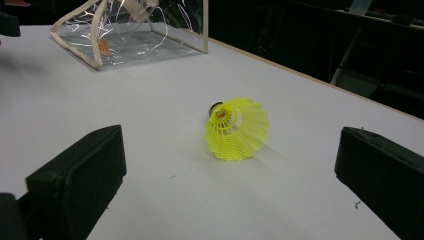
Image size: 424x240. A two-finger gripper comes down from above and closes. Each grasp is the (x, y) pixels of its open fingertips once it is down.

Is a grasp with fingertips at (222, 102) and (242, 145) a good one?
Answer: No

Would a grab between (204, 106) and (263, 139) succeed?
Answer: No

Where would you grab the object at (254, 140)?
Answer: [[199, 117], [275, 128]]

